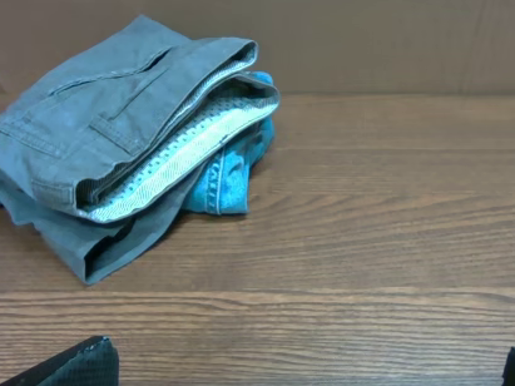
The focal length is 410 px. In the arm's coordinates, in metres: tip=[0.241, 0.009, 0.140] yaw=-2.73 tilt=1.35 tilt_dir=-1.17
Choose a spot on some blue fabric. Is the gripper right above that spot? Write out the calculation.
Blue fabric: pixel (218, 194)
Going straight down, the gripper lands: below the image
Offset right in the image: about -0.079 m
Offset up in the image: about 0.237 m
Image right, in the arm's axes = (cos(yaw), sin(yaw)) = (cos(-2.73), sin(-2.73)) = (-0.916, -0.400)
Image up, in the arm's axes = (-sin(yaw), cos(yaw)) = (0.400, -0.916)
Move = offset right * image right + offset up * image up = -0.079 * (-0.916, -0.400) + 0.237 * (0.400, -0.916) = (0.167, -0.185) m
New position = tip + move = (0.241, 0.009) + (0.167, -0.185) = (0.408, -0.176) m
Length of the move = sqrt(0.167^2 + (-0.185)^2) = 0.249 m
Lined up (within 0.02 m)? 0.249 >= 0.02, so no
